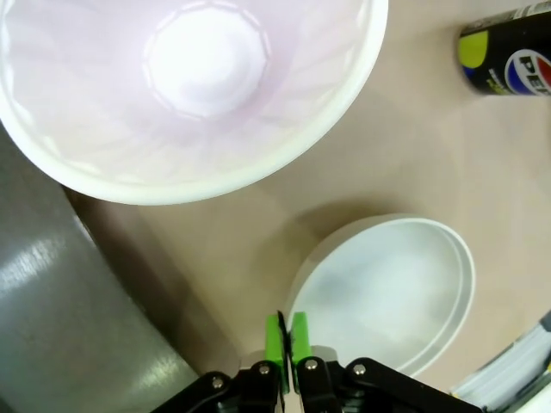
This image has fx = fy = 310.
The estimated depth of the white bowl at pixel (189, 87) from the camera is 0.146 m.
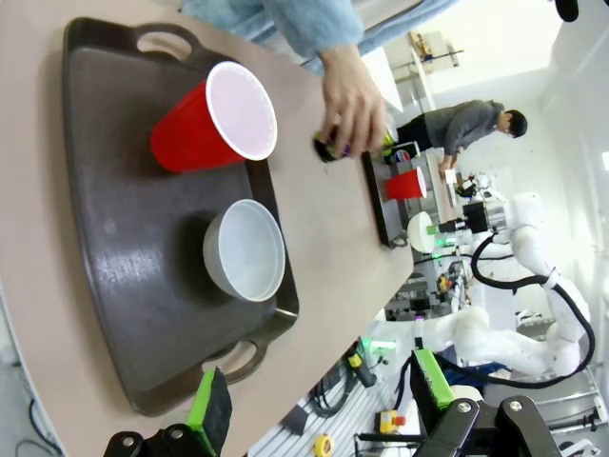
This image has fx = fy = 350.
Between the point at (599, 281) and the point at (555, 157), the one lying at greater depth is the point at (555, 157).
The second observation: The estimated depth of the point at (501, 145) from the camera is 4.433 m.
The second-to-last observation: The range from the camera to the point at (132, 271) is 0.170 m.
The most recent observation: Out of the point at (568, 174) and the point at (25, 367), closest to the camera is the point at (25, 367).
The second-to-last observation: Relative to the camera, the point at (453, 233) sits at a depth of 0.128 m.
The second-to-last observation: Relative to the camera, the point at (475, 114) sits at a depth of 0.170 m.
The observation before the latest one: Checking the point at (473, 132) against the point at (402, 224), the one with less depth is the point at (402, 224).
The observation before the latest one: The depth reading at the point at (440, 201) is 0.183 m.
